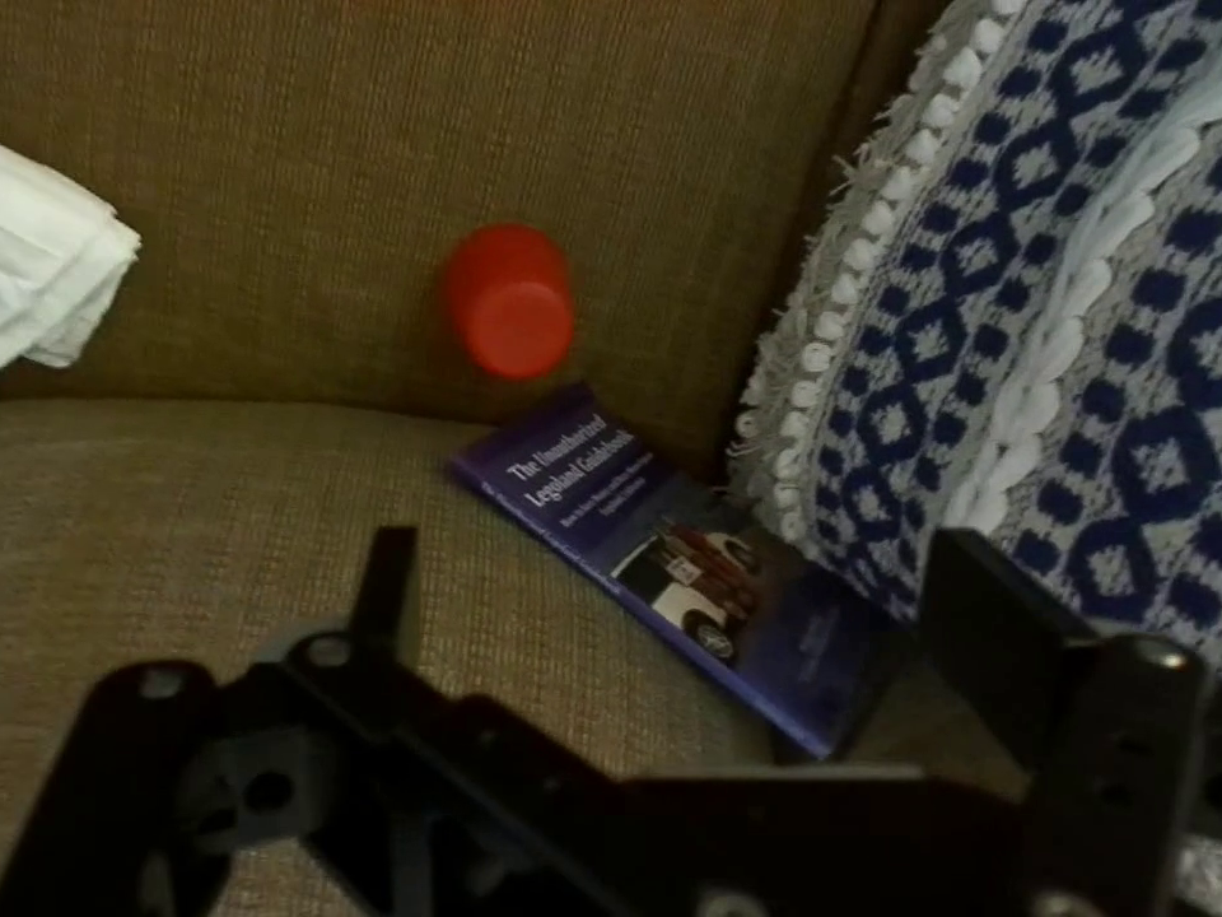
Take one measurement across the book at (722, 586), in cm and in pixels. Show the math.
Real span ≈ 23.7 cm
Edge pixels: (513, 424), (871, 702)
Span in pixels = √((871 - 513)² + (702 - 424)²) = 453 px
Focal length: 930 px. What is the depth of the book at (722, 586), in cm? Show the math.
Distance from the camera = focal length × real span / span in pixels = 930 × 23.7 / 453 = 48.7 cm
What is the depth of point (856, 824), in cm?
8.9
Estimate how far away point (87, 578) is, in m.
0.417
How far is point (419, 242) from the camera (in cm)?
54.2
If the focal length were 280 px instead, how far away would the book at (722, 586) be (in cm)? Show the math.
Distance from the camera = focal length × real span / span in pixels = 280 × 23.7 / 453 = 14.6 cm
